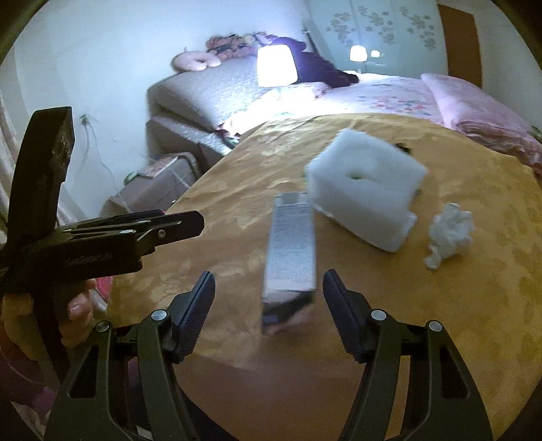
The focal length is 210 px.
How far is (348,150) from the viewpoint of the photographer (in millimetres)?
140

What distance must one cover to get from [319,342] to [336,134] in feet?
0.978

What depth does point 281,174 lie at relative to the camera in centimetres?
25.7

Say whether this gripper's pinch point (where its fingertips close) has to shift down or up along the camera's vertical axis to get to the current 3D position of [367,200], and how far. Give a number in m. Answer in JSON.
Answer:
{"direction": "up", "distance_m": 0.052}

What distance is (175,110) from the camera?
99.3cm

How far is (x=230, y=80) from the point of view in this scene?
1.080m

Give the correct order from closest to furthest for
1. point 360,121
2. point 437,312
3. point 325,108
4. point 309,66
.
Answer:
point 437,312, point 360,121, point 325,108, point 309,66

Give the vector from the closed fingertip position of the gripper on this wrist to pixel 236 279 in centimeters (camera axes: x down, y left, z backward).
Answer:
(0.9, 2.8, -3.8)

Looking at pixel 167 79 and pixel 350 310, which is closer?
pixel 350 310

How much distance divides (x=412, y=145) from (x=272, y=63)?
72.8 centimetres

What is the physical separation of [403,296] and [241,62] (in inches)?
67.00

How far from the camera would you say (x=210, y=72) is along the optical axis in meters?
1.041

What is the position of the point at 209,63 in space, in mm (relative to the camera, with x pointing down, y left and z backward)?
(-1072, 397, -1057)

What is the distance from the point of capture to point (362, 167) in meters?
0.130

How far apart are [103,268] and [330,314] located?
14.0cm

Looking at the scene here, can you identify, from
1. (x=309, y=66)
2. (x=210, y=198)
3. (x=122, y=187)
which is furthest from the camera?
(x=309, y=66)

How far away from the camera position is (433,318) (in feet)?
0.328

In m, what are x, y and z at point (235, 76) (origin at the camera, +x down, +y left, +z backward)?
(-0.963, 0.222, -1.116)

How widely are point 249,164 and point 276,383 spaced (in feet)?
0.889

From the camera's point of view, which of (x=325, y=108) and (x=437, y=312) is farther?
(x=325, y=108)

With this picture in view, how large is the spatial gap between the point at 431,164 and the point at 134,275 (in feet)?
1.282

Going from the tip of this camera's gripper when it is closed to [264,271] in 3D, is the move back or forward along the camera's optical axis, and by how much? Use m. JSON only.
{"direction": "forward", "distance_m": 0.038}

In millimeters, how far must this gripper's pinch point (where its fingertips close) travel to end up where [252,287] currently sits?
35

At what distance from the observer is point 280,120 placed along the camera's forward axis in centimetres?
40.1

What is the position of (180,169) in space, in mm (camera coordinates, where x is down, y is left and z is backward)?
(-273, 449, -963)

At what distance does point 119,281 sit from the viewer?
7.78 inches

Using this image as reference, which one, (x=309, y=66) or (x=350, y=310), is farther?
(x=309, y=66)
